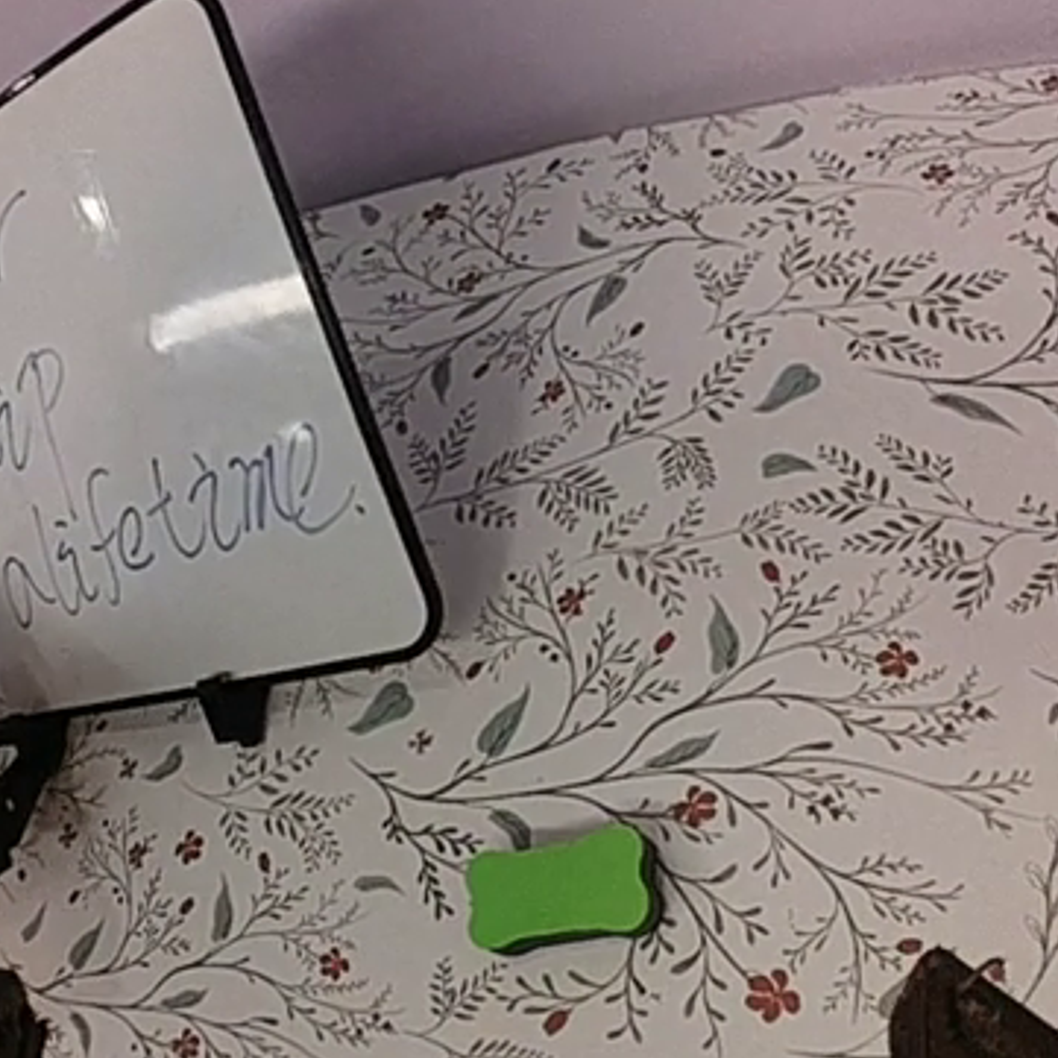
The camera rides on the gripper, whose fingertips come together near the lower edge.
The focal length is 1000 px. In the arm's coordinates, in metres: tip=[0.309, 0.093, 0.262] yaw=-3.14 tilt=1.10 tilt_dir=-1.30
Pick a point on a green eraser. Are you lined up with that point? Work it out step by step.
Green eraser: pixel (587, 889)
Going straight down, the gripper lands at: (831, 1055)
Gap right in the image ~ -0.075 m
Gap up in the image ~ 0.069 m
Image right, in the arm's axes = (cos(yaw), sin(yaw)) = (cos(-3.14), sin(-3.14)) = (-1.000, -0.002)
Image up, in the arm's axes = (-sin(yaw), cos(yaw)) = (0.002, -1.000)
Move = gap right * image right + gap up * image up = -0.075 * (-1.000, -0.002) + 0.069 * (0.002, -1.000) = (0.075, -0.069) m
Target = tip + move = (0.309, 0.093) + (0.075, -0.069) = (0.384, 0.024) m
Distance to move = sqrt(0.075**2 + (-0.069)**2) = 0.102 m
Lined up (within 0.02 m)? 0.102 >= 0.02, so no
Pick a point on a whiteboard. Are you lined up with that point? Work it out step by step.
Whiteboard: pixel (60, 385)
Going straight down, the gripper lands at: (831, 1055)
Gap right in the image ~ -0.251 m
Gap up in the image ~ 0.276 m
Image right, in the arm's axes = (cos(yaw), sin(yaw)) = (cos(-3.14), sin(-3.14)) = (-1.000, -0.002)
Image up, in the arm's axes = (-sin(yaw), cos(yaw)) = (0.002, -1.000)
Move = gap right * image right + gap up * image up = -0.251 * (-1.000, -0.002) + 0.276 * (0.002, -1.000) = (0.252, -0.275) m
Target = tip + move = (0.309, 0.093) + (0.252, -0.275) = (0.561, -0.182) m
Distance to move = sqrt(0.252**2 + (-0.275)**2) = 0.373 m
Lined up (within 0.02 m)? 0.373 >= 0.02, so no
